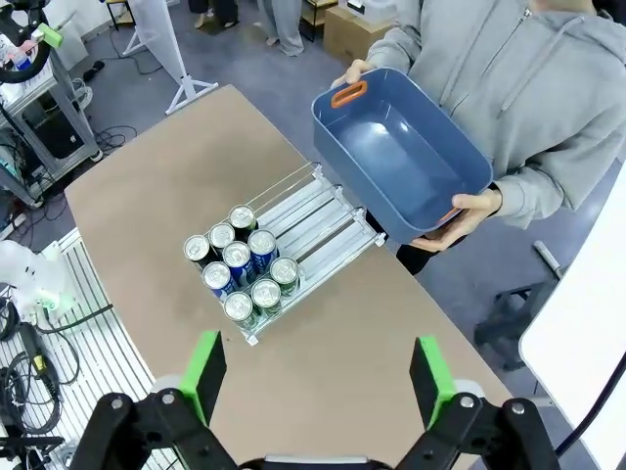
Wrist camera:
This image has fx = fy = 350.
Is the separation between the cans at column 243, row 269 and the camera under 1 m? yes
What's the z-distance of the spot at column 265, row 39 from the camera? Depth: 2.31 m.
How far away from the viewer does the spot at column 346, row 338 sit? About 0.72 m from the camera.
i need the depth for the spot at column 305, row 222 That's 0.81 m.
